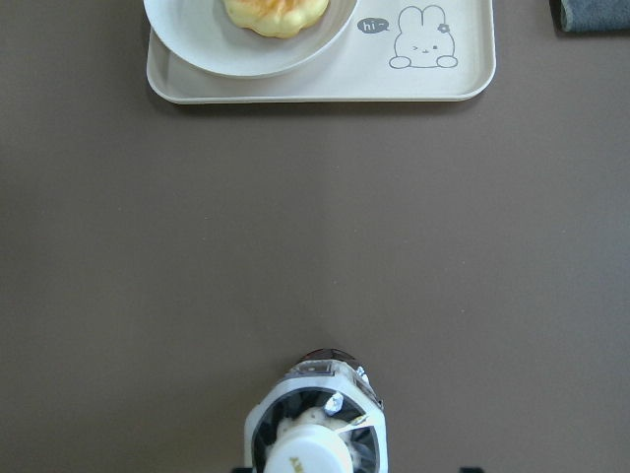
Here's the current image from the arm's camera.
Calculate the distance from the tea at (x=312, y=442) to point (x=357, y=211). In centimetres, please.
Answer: 24.9
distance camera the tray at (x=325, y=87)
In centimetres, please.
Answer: 40.5
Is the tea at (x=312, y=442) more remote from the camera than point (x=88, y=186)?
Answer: Nope.
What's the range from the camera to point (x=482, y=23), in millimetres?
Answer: 408
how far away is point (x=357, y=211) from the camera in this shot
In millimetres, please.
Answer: 384
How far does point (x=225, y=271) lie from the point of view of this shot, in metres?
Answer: 0.381
